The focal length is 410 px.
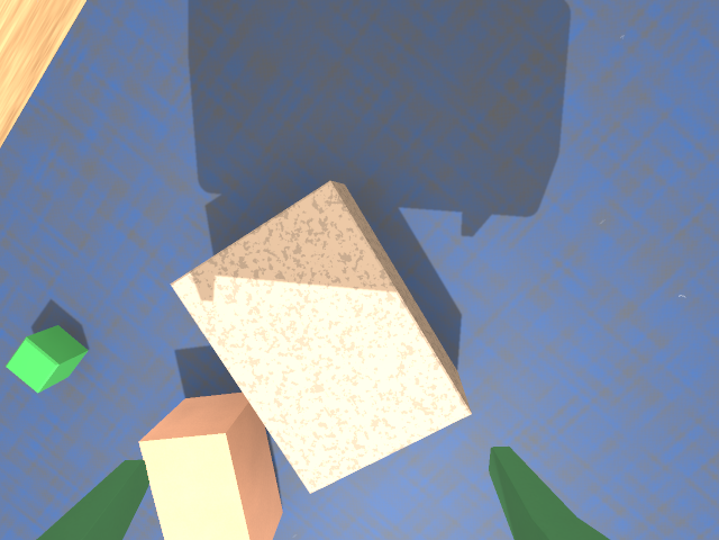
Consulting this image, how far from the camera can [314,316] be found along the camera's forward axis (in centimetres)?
16.4

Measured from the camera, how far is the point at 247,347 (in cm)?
16.9

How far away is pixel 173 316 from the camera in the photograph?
0.217 metres

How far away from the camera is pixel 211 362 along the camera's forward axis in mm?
219

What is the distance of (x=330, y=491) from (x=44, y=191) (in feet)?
0.718

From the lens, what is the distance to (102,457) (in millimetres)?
236

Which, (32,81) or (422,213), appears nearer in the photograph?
(422,213)

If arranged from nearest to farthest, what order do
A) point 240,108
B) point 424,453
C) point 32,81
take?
1. point 240,108
2. point 424,453
3. point 32,81

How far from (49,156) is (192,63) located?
0.089m

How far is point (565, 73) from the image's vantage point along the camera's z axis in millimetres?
179

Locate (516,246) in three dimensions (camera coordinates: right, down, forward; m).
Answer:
(0.074, -0.011, 0.194)

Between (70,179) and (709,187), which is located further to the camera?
(70,179)

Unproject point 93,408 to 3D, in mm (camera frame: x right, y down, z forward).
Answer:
(-150, 78, 231)

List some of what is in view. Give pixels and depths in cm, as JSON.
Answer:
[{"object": "block", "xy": [212, 471], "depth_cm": 18.3}, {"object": "box", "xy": [325, 339], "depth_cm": 16.5}, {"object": "cube", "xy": [46, 358], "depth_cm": 20.4}]

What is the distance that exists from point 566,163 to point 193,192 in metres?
0.177

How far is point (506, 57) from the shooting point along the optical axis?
180mm

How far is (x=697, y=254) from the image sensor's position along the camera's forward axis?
186 millimetres

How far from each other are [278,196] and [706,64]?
0.639ft
